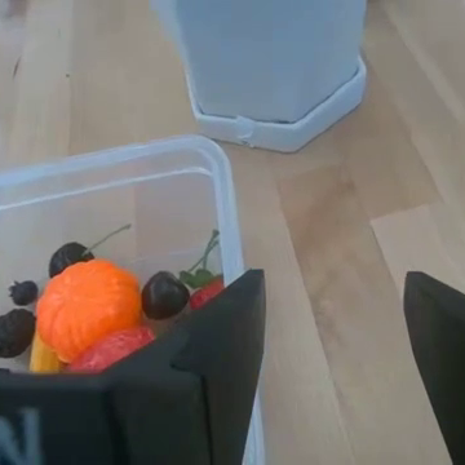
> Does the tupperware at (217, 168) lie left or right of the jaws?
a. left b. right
a
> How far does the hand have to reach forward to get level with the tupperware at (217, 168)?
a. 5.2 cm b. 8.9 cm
b
